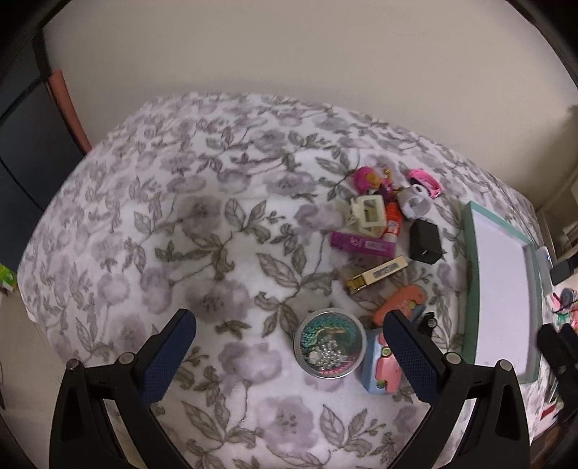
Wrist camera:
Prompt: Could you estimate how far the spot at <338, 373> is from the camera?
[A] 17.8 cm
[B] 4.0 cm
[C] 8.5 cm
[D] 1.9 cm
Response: [A]

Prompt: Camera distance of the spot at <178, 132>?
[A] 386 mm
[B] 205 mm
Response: [A]

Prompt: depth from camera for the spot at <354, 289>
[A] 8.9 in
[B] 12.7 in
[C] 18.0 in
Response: [A]

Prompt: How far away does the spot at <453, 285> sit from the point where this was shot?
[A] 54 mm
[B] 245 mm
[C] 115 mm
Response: [B]

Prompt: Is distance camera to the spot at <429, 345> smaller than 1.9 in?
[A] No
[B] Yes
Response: [A]

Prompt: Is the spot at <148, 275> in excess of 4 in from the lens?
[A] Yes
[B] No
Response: [A]

